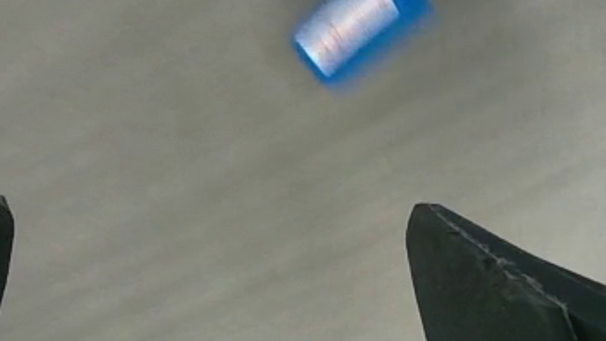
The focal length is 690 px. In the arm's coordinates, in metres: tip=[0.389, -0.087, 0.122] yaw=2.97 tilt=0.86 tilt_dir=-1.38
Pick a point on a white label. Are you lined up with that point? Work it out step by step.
White label: at (362, 7)
Going straight down, the gripper lands at: (337, 154)
Gap right in the image ≈ 0.018 m
Gap up in the image ≈ 0.049 m
Image right, in the arm's axes = (cos(yaw), sin(yaw)) = (cos(2.97), sin(2.97)) = (-0.985, 0.171)
Image up, in the arm's axes = (-sin(yaw), cos(yaw)) = (-0.171, -0.985)
Move = gap right × image right + gap up × image up = 0.018 × (-0.985, 0.171) + 0.049 × (-0.171, -0.985) = (-0.026, -0.045) m
Goal = tip + move = (0.389, -0.087) + (-0.026, -0.045) = (0.363, -0.132) m
Distance to move = √((-0.026)² + (-0.045)²) = 0.052 m
Lined up (within 0.02 m)? 0.052 ≥ 0.02, so no
